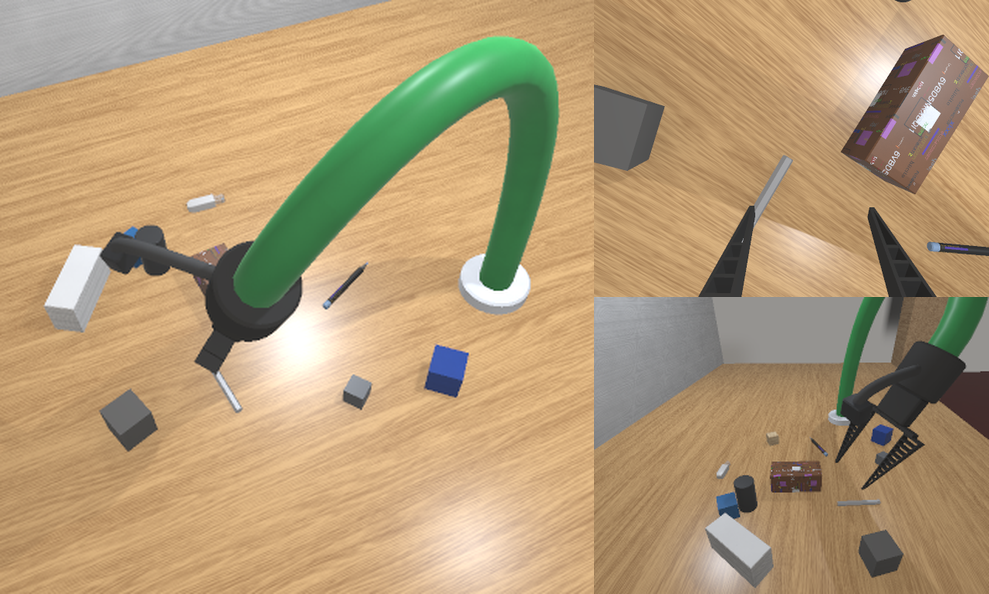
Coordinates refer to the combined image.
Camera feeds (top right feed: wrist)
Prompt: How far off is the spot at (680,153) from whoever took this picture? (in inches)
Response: 7.9 in

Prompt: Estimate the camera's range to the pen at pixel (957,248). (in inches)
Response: 10.1 in

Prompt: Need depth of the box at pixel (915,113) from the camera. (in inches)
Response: 7.4 in

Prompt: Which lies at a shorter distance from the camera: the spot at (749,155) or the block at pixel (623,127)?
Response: the block at pixel (623,127)

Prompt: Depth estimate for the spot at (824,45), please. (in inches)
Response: 8.4 in

